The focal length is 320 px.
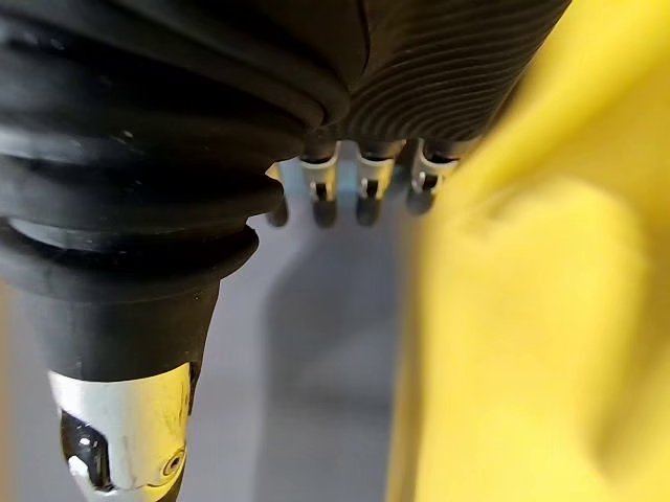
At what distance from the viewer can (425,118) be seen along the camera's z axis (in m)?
0.09

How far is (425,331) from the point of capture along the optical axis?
0.21 metres

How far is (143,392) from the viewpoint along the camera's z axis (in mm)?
69

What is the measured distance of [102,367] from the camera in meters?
0.06

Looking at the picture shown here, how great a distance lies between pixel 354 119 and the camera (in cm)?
8.6

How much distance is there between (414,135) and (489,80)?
2.5 centimetres

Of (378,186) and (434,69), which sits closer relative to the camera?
(434,69)

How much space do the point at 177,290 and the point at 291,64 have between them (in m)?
0.04

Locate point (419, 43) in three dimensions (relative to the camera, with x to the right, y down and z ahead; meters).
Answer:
(0.018, -0.043, 0.062)

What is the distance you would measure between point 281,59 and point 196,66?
0.01 metres

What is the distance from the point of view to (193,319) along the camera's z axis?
0.231 ft

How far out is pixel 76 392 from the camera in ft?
0.21

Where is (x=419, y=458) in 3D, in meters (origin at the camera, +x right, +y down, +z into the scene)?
(0.055, 0.118, 0.193)

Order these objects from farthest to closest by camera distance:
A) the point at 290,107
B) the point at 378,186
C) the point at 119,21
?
1. the point at 378,186
2. the point at 290,107
3. the point at 119,21

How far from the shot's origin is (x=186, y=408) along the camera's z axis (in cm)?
8.3

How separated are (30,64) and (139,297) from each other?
37mm

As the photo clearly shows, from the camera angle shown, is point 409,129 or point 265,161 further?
point 409,129

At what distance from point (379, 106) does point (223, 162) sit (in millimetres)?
45

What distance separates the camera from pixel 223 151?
0.181ft

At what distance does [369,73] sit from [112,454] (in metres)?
0.10

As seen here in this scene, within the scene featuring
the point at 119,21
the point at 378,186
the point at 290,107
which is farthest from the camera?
the point at 378,186

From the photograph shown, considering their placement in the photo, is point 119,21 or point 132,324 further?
point 132,324

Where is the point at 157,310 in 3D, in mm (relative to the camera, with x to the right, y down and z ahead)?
(-34, 9, 63)
